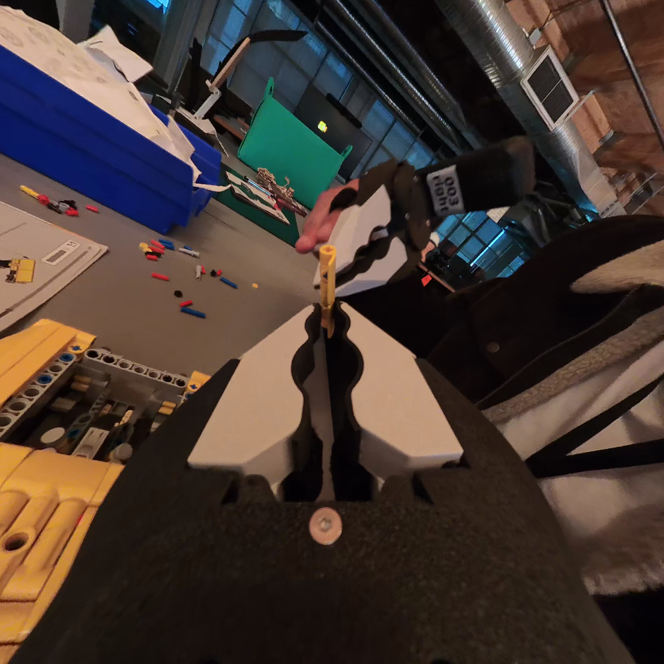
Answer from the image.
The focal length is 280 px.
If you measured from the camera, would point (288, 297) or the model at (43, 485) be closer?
The model at (43, 485).
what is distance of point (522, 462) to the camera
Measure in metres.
0.064 metres.
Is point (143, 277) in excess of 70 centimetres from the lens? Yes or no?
no
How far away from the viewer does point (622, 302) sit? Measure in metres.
Approximately 0.246 metres.
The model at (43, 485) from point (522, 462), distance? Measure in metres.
Roughly 0.143 metres.
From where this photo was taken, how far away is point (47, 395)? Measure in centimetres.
Estimated at 13.9 centimetres.
